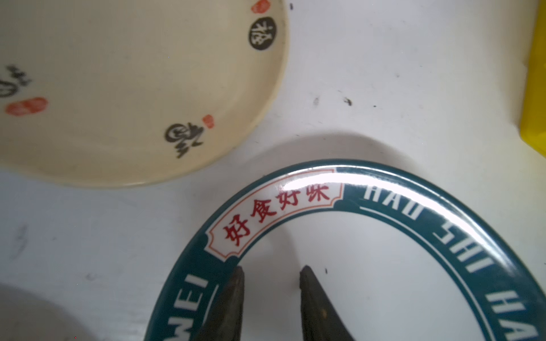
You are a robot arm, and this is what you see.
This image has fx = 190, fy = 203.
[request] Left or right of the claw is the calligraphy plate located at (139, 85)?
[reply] left
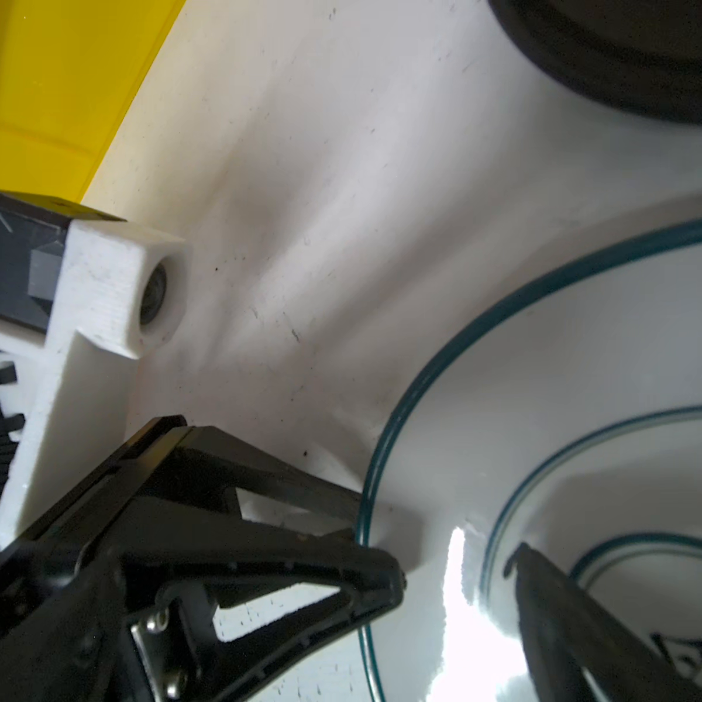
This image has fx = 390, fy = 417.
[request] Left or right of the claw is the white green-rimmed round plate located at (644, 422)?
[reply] right
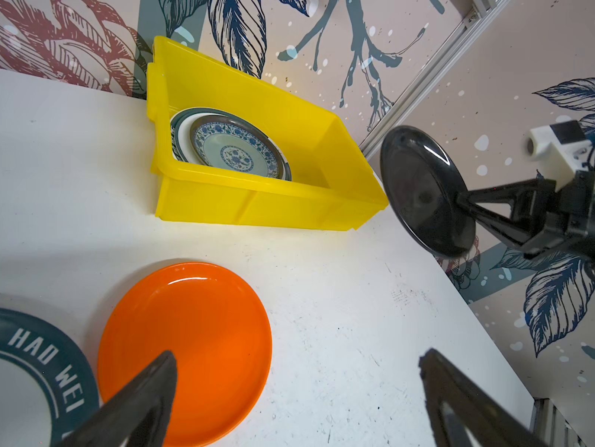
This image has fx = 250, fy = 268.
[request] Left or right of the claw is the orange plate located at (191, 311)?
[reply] left
